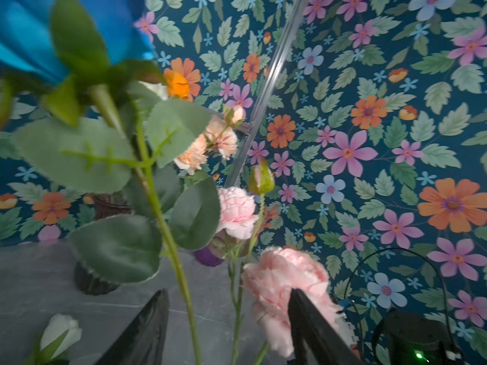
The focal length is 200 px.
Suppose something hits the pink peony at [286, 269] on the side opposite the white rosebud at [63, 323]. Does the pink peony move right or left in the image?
left
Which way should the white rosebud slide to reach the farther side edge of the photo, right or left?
right
